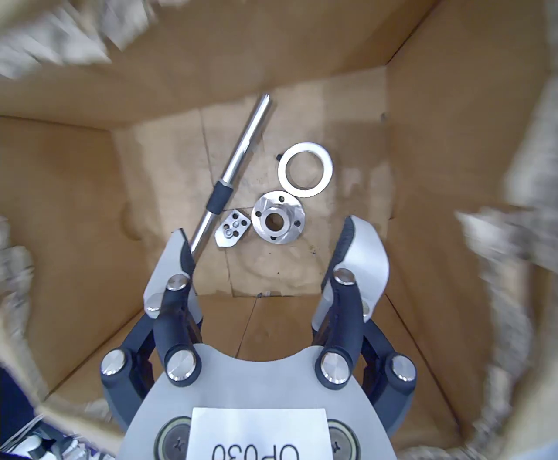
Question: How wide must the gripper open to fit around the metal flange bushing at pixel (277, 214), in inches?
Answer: 2.2 in

